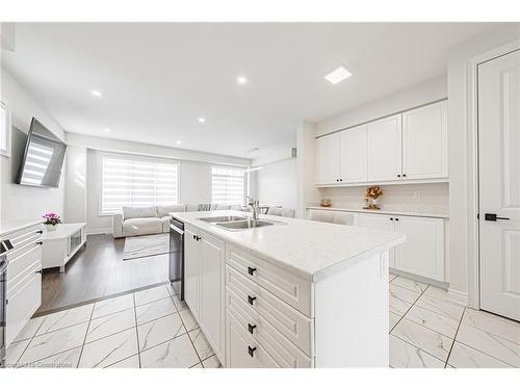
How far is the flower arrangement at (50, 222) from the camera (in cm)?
316.0
